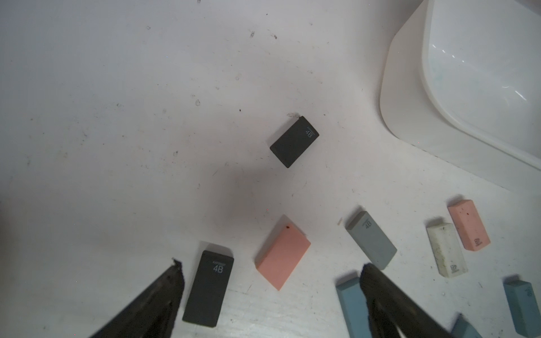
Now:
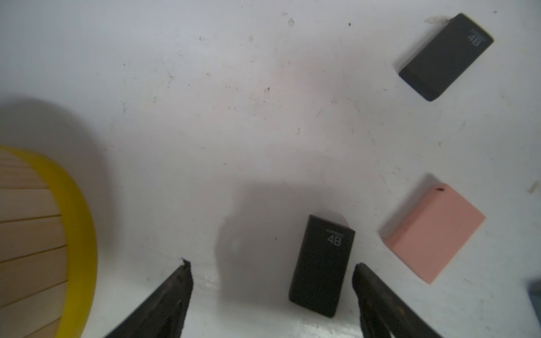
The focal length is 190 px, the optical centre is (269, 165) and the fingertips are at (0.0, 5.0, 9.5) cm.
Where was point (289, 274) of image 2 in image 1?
[185, 299]
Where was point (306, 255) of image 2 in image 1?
[197, 283]
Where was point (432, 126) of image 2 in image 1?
[289, 183]
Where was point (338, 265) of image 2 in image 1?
[220, 287]
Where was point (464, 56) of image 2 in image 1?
[304, 142]
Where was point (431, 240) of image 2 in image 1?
[280, 261]
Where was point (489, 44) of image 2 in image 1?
[316, 136]
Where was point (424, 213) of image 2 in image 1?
[277, 244]
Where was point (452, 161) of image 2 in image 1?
[298, 206]
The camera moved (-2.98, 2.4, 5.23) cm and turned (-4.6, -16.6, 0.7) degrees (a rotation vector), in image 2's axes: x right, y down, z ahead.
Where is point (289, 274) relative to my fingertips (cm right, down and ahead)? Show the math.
Match in image 1: (185, 299)
Lens distortion: small
Corrected for the turn = (185, 299) rotated by (4.6, 16.6, -0.7) degrees = (249, 269)
Parallax in x = 249 - 289 = -40 px
Pixels from centre = 249 - 269 = -20 px
Depth = (focal length × move right - pixels from centre × move ahead) / parallax = (190 × (-2.98) - (-20) × 5.23) / (-40) = (-566.2 - (-104.6)) / (-40) = -461.6 / (-40) = 11.5 cm
Right of the camera ≈ 1.2 cm
Down from the camera ≈ 6.2 cm
Offset = (right, down, depth) - fingertips = (1.2, 6.2, 11.5) - (0.0, 5.0, 9.5) = (1.2, 1.2, 2.0) cm
Is that point where the fingertips would close? no
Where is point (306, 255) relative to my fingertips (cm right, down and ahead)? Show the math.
Match in image 1: (197, 283)
Lens distortion: small
Corrected for the turn = (197, 283) rotated by (4.6, 16.6, -0.7) degrees = (258, 257)
Parallax in x = 258 - 306 = -48 px
Pixels from centre = 258 - 269 = -11 px
Depth = (focal length × move right - pixels from centre × move ahead) / parallax = (190 × (-2.98) - (-11) × 5.23) / (-48) = (-566.2 - (-57.53)) / (-48) = -508.67 / (-48) = 10.6 cm
Right of the camera ≈ 2.1 cm
Down from the camera ≈ 4.7 cm
Offset = (right, down, depth) - fingertips = (2.1, 4.7, 10.6) - (0.0, 5.0, 9.5) = (2.1, -0.3, 1.1) cm
Is that point where the fingertips would close? maybe
